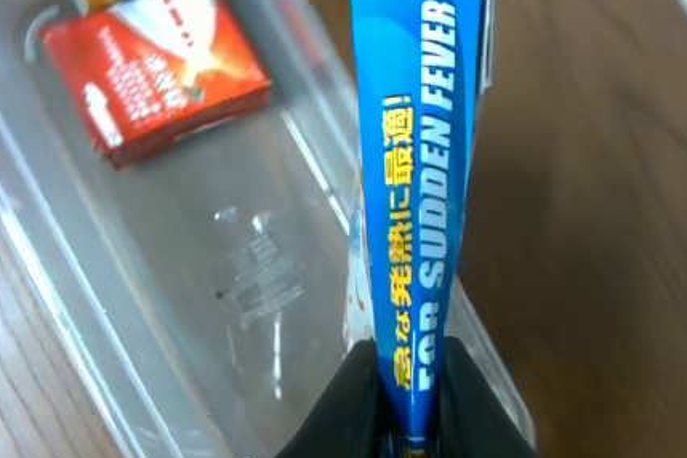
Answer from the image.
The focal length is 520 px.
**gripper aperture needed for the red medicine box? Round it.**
It measures about 8 cm.

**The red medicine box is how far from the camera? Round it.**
25 cm, roughly.

